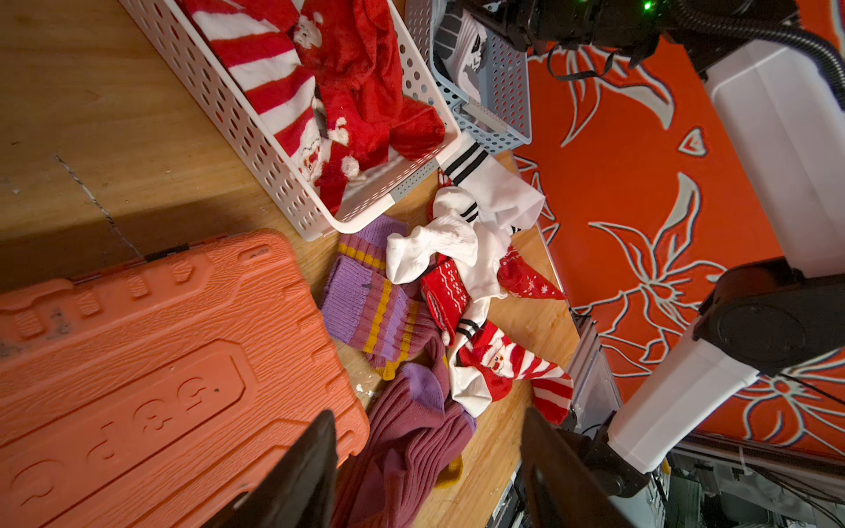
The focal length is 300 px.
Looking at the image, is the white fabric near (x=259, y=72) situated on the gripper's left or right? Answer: left
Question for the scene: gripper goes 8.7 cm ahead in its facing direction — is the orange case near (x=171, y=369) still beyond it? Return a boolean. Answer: false
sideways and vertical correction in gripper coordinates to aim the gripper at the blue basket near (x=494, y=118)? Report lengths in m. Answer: right: 0.093 m, then up: 0.061 m
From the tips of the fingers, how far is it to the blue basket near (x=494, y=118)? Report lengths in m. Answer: approx. 0.402 m
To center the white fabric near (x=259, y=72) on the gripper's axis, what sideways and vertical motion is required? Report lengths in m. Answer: left: 0.124 m, then up: 0.102 m
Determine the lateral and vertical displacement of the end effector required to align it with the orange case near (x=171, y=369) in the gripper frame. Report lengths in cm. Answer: left: 15.3 cm, then down: 4.9 cm
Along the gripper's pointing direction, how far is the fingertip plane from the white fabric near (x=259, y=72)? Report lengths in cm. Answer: approx. 19.0 cm
